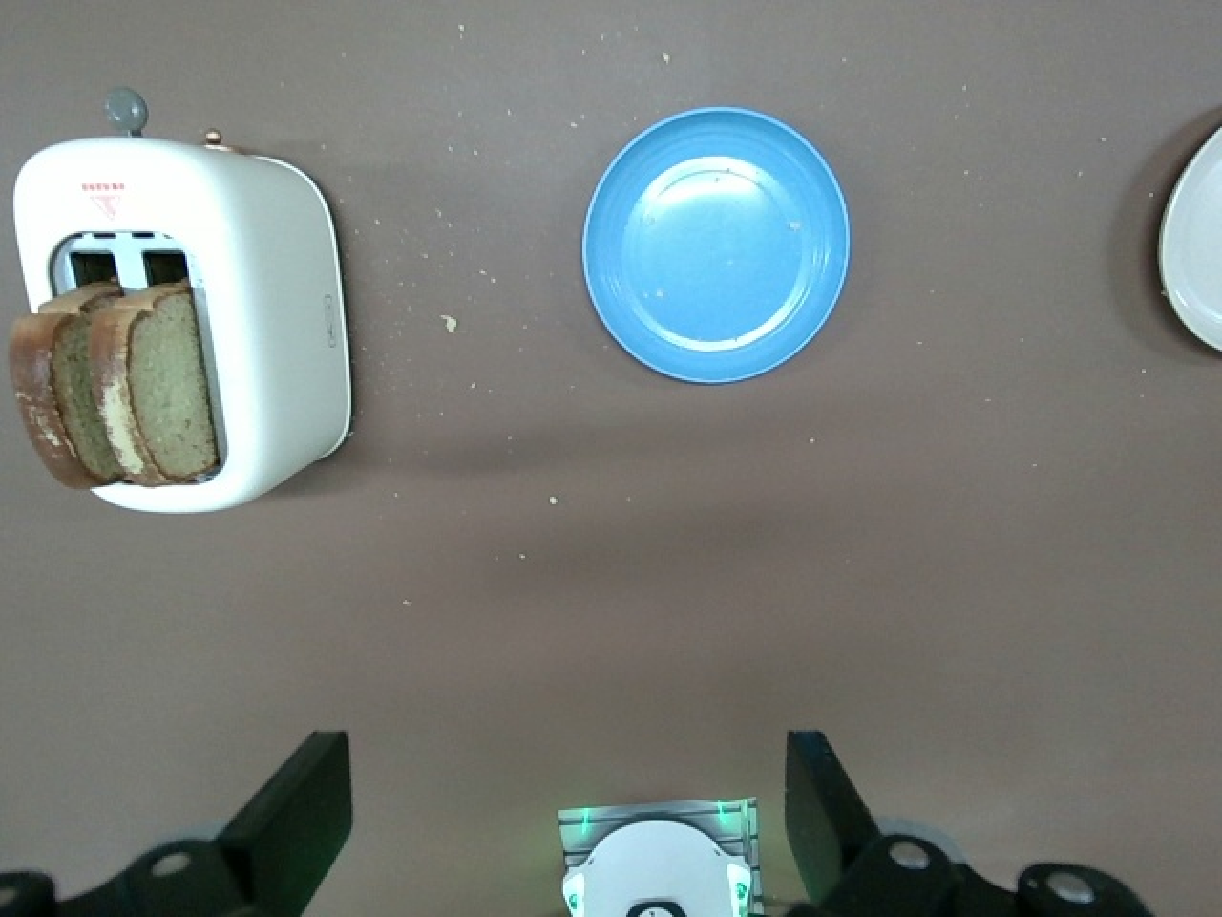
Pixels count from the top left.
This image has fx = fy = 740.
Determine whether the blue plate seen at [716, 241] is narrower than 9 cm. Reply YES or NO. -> NO
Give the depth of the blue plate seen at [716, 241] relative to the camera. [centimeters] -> 56.3 cm
